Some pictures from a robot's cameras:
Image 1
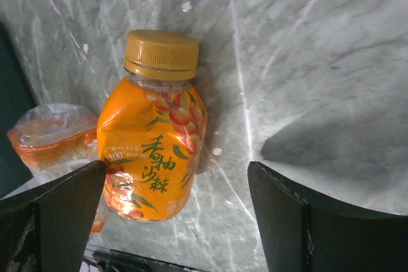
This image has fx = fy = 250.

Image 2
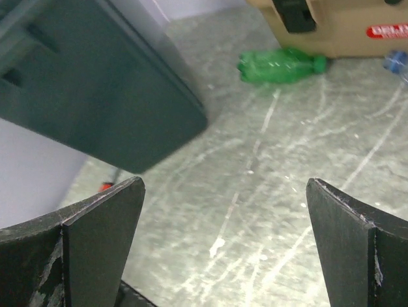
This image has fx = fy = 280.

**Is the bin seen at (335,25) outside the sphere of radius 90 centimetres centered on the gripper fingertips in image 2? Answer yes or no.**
no

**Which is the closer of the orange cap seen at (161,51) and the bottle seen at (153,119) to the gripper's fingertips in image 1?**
the bottle

